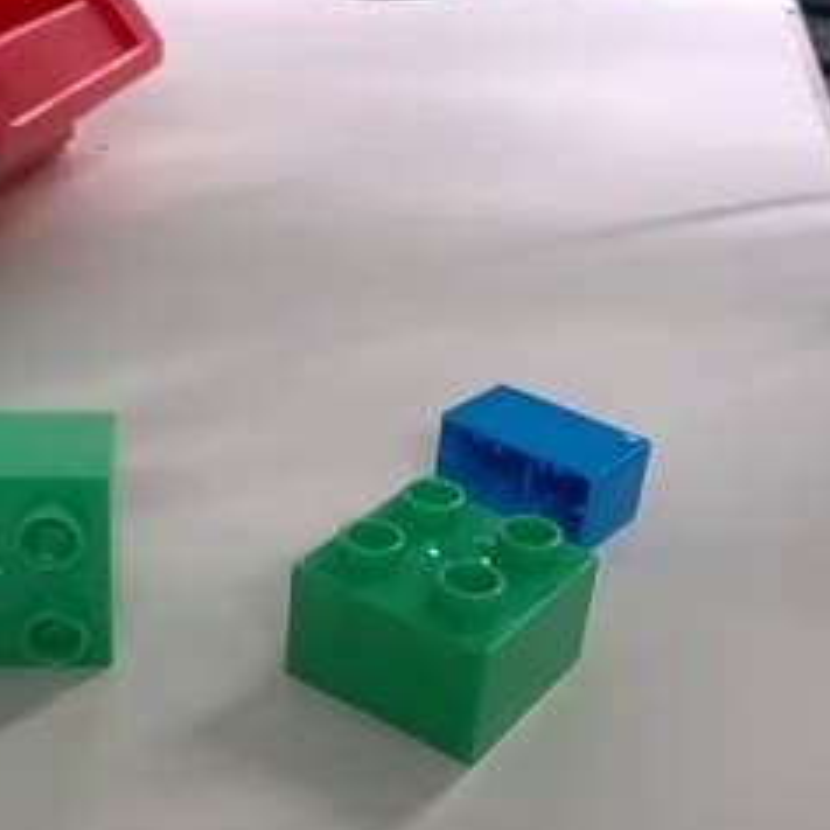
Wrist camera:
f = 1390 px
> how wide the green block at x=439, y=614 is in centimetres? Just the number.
4.0
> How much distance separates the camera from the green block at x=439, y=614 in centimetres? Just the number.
18.5
